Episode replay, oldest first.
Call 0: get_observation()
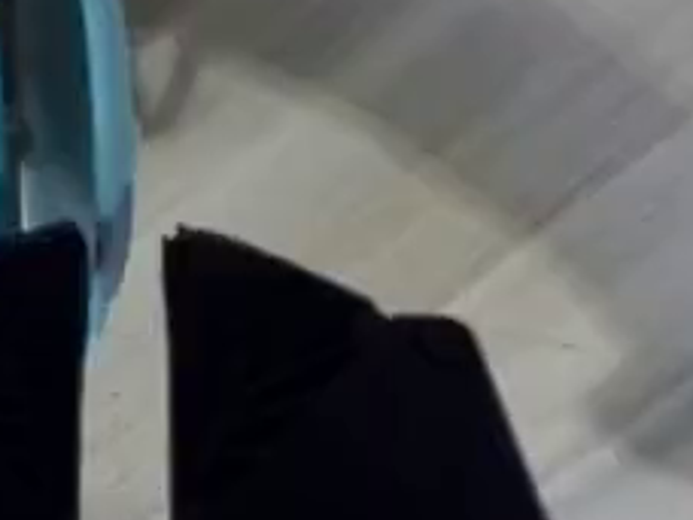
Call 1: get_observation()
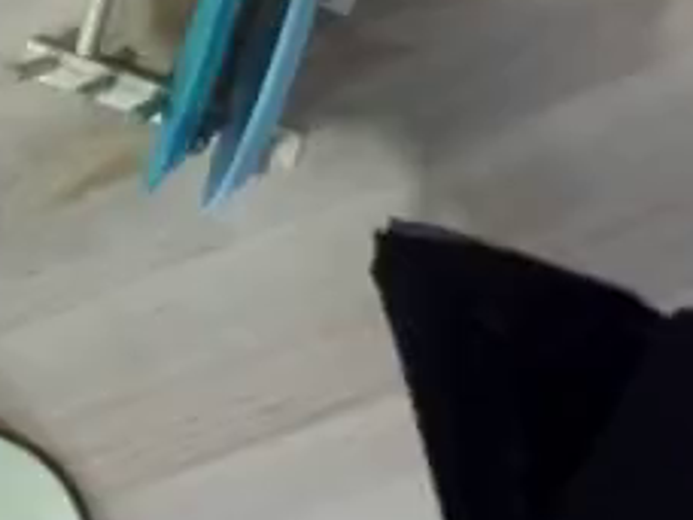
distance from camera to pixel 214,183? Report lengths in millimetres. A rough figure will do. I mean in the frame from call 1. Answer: 399 mm.
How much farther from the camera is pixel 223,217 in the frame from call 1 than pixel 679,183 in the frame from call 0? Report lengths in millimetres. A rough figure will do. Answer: 117 mm.
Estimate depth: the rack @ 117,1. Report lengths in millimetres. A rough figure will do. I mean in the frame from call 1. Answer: 465 mm.
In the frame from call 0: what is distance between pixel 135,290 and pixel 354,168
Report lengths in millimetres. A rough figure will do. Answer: 77 mm.
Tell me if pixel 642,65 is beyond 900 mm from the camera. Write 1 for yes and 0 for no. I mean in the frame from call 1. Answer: 0
